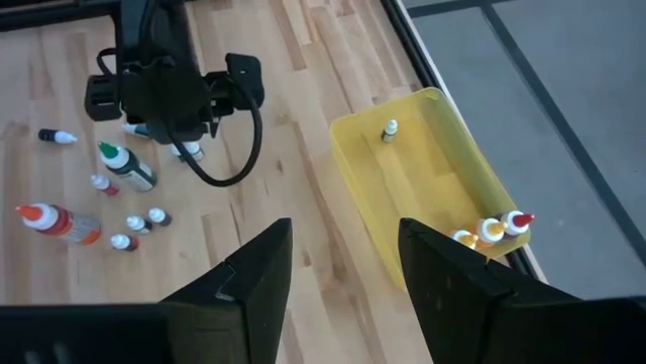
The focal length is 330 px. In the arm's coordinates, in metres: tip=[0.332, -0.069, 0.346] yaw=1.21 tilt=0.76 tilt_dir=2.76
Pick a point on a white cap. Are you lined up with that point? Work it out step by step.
White cap: pixel (119, 241)
Spot straight below the gripper: (323, 297)
Error right in the picture ≈ -0.257 m
Error up in the picture ≈ 0.062 m
Picture right, in the arm's axes = (cos(yaw), sin(yaw)) = (cos(1.21), sin(1.21)) = (0.353, 0.936)
Picture up, in the arm's axes = (-sin(yaw), cos(yaw)) = (-0.936, 0.353)
Move = error right × picture right + error up × picture up = -0.257 × (0.353, 0.936) + 0.062 × (-0.936, 0.353) = (-0.149, -0.219) m
New position = tip + move = (0.332, -0.069) + (-0.149, -0.219) = (0.183, -0.288) m
Length of the move = √((-0.149)² + (-0.219)²) = 0.265 m
Lined up (within 0.02 m)? 0.265 ≥ 0.02, so no
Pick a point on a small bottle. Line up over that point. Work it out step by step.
Small bottle: pixel (75, 228)
Spot straight below the gripper: (323, 297)
Error right in the picture ≈ -0.306 m
Error up in the picture ≈ 0.074 m
Picture right, in the arm's axes = (cos(yaw), sin(yaw)) = (cos(1.21), sin(1.21)) = (0.353, 0.936)
Picture up, in the arm's axes = (-sin(yaw), cos(yaw)) = (-0.936, 0.353)
Move = error right × picture right + error up × picture up = -0.306 × (0.353, 0.936) + 0.074 × (-0.936, 0.353) = (-0.177, -0.260) m
New position = tip + move = (0.332, -0.069) + (-0.177, -0.260) = (0.155, -0.329) m
Length of the move = √((-0.177)² + (-0.260)²) = 0.315 m
Lined up before the move (within 0.02 m)? 0.315 ≥ 0.02, so no
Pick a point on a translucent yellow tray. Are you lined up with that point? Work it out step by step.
Translucent yellow tray: pixel (422, 177)
Spot straight below the gripper: (323, 297)
Error right in the picture ≈ 0.154 m
Error up in the picture ≈ 0.177 m
Picture right, in the arm's axes = (cos(yaw), sin(yaw)) = (cos(1.21), sin(1.21)) = (0.353, 0.936)
Picture up, in the arm's axes = (-sin(yaw), cos(yaw)) = (-0.936, 0.353)
Move = error right × picture right + error up × picture up = 0.154 × (0.353, 0.936) + 0.177 × (-0.936, 0.353) = (-0.111, 0.207) m
New position = tip + move = (0.332, -0.069) + (-0.111, 0.207) = (0.221, 0.138) m
Length of the move = √((-0.111)² + 0.207²) = 0.235 m
Lined up (within 0.02 m)? 0.235 ≥ 0.02, so no
